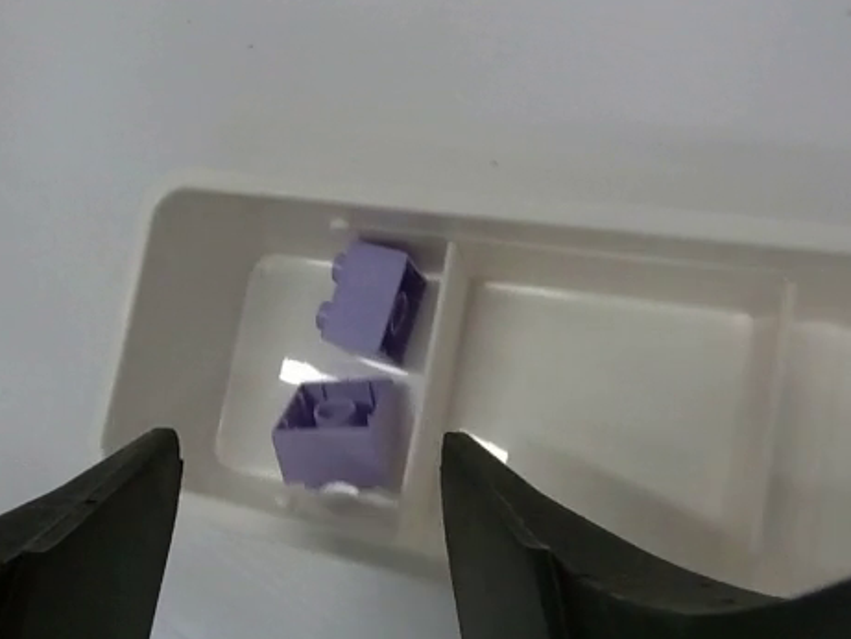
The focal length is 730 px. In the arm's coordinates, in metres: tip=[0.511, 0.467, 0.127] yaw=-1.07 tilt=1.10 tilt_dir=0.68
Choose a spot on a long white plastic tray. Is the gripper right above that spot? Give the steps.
Long white plastic tray: pixel (597, 379)
Going straight down, the gripper lands at: (379, 462)
Offset right in the picture ≈ 0.060 m
Offset up in the picture ≈ 0.026 m
Picture right, in the arm's axes = (cos(yaw), sin(yaw)) = (cos(-1.07), sin(-1.07)) = (0.480, -0.877)
Picture up, in the arm's axes = (-sin(yaw), cos(yaw)) = (0.877, 0.480)
Move = offset right × picture right + offset up × picture up = 0.060 × (0.480, -0.877) + 0.026 × (0.877, 0.480) = (0.052, -0.040) m
New position = tip + move = (0.511, 0.467) + (0.052, -0.040) = (0.563, 0.427) m
Distance to move = √(0.052² + (-0.040)²) = 0.066 m
Lined up (within 0.02 m)? 0.066 ≥ 0.02, so no
